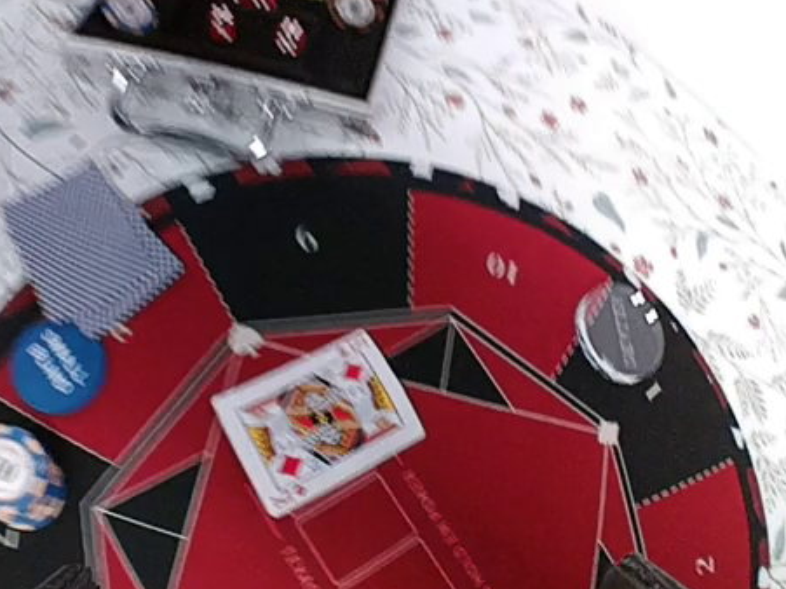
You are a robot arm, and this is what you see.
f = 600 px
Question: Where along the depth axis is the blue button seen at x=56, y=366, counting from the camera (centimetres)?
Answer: 26.0cm.

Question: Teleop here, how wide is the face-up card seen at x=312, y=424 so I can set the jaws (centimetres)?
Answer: Roughly 8.5cm.

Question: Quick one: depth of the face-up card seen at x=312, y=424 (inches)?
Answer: About 10.8in from the camera.

